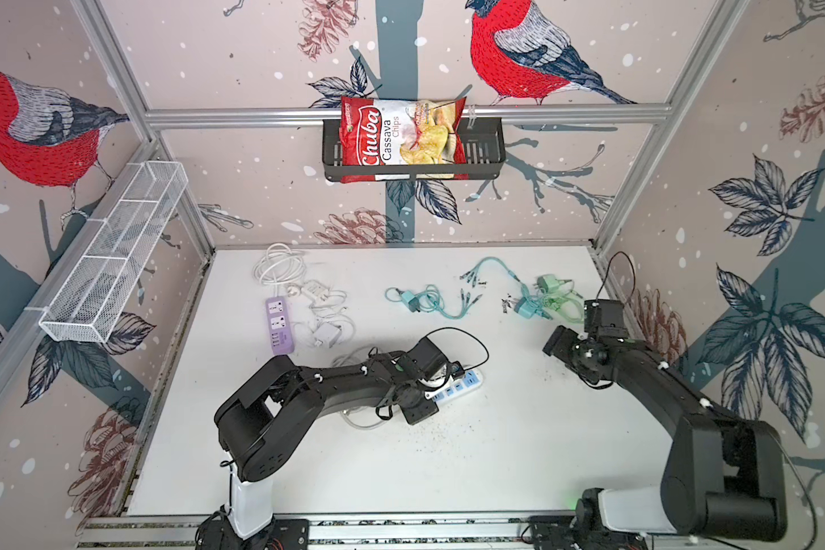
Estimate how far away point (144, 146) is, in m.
0.978
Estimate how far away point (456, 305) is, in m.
1.106
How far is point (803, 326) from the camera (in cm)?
66.6
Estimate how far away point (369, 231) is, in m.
1.270
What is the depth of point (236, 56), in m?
0.896
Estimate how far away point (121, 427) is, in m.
0.876
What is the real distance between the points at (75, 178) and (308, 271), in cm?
57.5
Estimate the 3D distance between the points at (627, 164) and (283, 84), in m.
0.896
